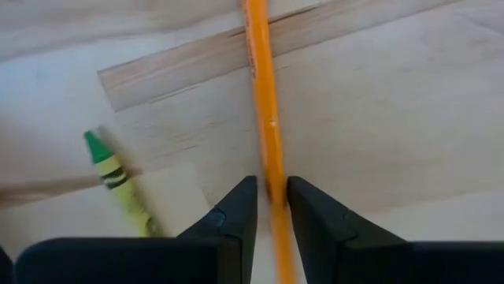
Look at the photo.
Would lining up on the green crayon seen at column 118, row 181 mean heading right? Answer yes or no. no
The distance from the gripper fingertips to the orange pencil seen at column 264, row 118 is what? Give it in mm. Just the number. 39
